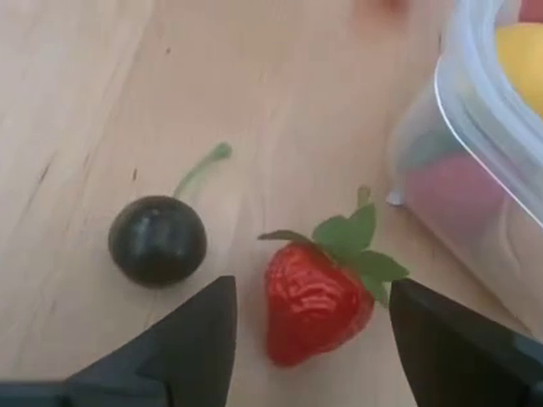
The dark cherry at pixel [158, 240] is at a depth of 10.4 centimeters.
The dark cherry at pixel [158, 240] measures 2.4 centimeters across.
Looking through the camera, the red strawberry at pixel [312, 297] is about 11.1 centimeters away.
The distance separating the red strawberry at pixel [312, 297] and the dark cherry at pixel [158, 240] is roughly 4.2 centimeters.
